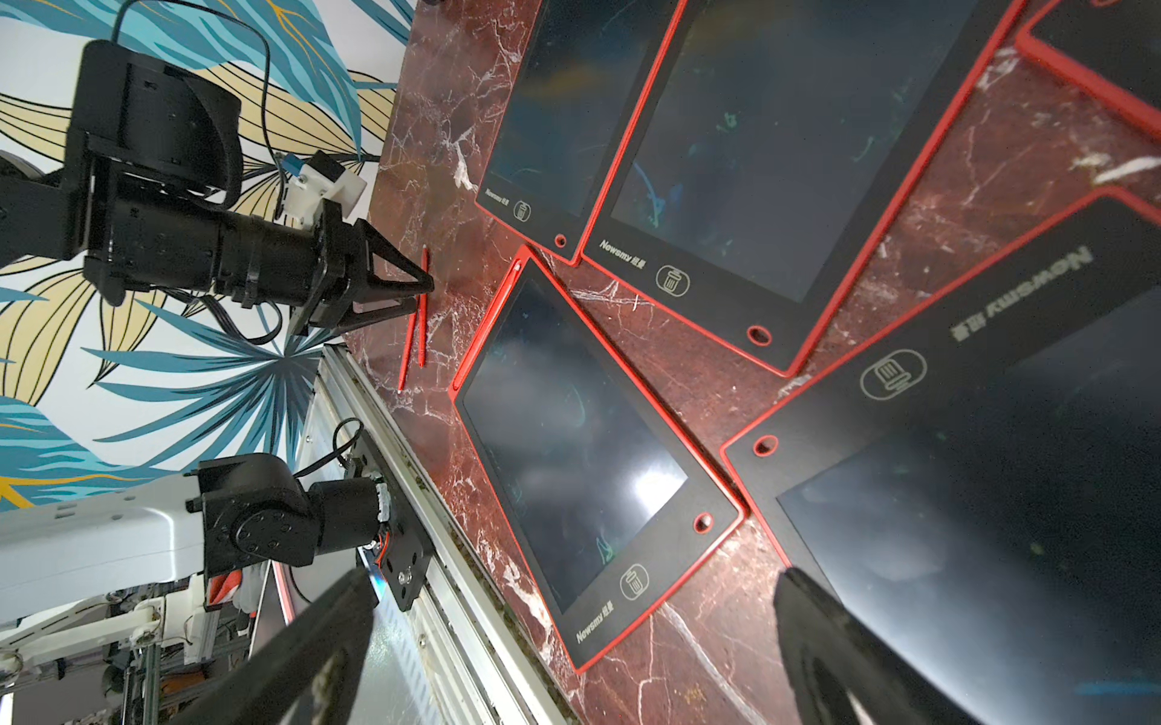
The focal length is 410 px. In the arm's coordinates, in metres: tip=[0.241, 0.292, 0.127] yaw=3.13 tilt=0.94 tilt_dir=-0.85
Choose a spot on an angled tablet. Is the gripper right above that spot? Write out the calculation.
Angled tablet: at (618, 504)
Where the gripper would land: (751, 519)
Gap right in the picture ≈ -0.072 m
Gap up in the picture ≈ -0.002 m
Picture right, in the arm's axes = (cos(yaw), sin(yaw)) = (cos(3.13), sin(3.13)) = (-1.000, 0.012)
Picture up, in the arm's axes = (-sin(yaw), cos(yaw)) = (-0.012, -1.000)
Move = gap right * picture right + gap up * picture up = -0.072 * (-1.000, 0.012) + (-0.002) * (-0.012, -1.000) = (0.072, 0.001) m
Goal = tip + move = (0.241, 0.292) + (0.072, 0.001) = (0.313, 0.293) m
Length of the move = sqrt(0.072^2 + 0.001^2) = 0.072 m
Lined up (within 0.02 m)? 0.072 >= 0.02, so no
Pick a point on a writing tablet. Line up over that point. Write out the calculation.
Writing tablet: at (808, 99)
Where the gripper would land: (751, 519)
Gap right in the picture ≈ 0.039 m
Gap up in the picture ≈ 0.166 m
Picture right, in the arm's axes = (cos(yaw), sin(yaw)) = (cos(3.13), sin(3.13)) = (-1.000, 0.012)
Picture up, in the arm's axes = (-sin(yaw), cos(yaw)) = (-0.012, -1.000)
Move = gap right * picture right + gap up * picture up = 0.039 * (-1.000, 0.012) + 0.166 * (-0.012, -1.000) = (-0.041, -0.166) m
Goal = tip + move = (0.241, 0.292) + (-0.041, -0.166) = (0.200, 0.126) m
Length of the move = sqrt((-0.041)^2 + (-0.166)^2) = 0.171 m
Lined up to begin with (within 0.02 m)? 0.171 >= 0.02, so no
